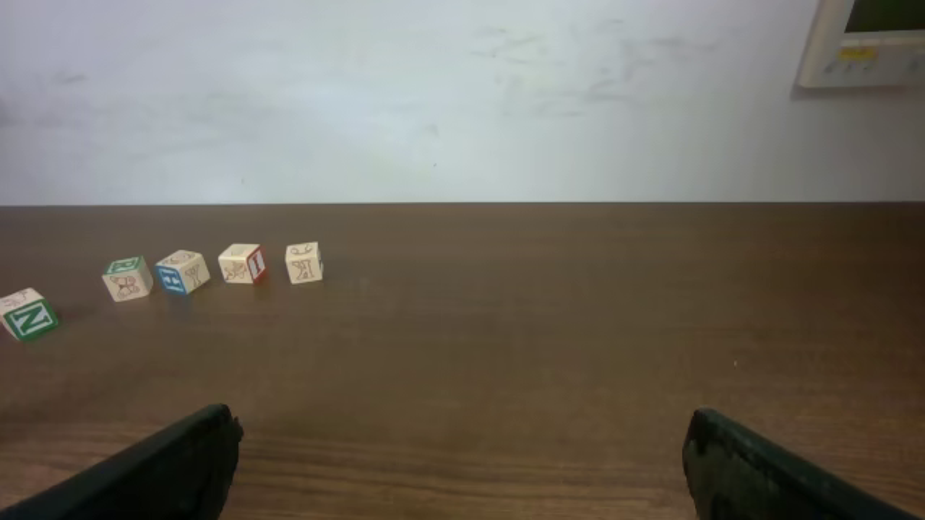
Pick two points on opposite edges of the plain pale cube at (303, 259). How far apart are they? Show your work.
Actual size ≈ 3.6 cm
Opposite edges: (301, 245), (306, 280)
Size in pixels = √((306 - 301)² + (280 - 245)²) = 35 px
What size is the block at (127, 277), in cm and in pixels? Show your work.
Actual size ≈ 3.9 cm
Opposite edges: (123, 259), (132, 298)
Size in pixels = √((132 - 123)² + (298 - 259)²) = 40 px
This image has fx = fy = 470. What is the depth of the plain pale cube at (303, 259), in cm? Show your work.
Distance from the camera = focal length × actual size / size in pixels = 470 × 3.6 / 35 = 48.3 cm
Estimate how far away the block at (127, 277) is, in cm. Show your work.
Distance from the camera = focal length × actual size / size in pixels = 470 × 3.9 / 40 = 45.8 cm
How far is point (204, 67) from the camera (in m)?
0.565
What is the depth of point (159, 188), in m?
0.651
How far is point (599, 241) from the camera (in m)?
0.518
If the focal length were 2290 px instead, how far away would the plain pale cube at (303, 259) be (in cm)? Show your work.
Distance from the camera = focal length × actual size / size in pixels = 2290 × 3.6 / 35 = 235.5 cm
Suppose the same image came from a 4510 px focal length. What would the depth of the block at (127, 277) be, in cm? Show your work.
Distance from the camera = focal length × actual size / size in pixels = 4510 × 3.9 / 40 = 439.7 cm
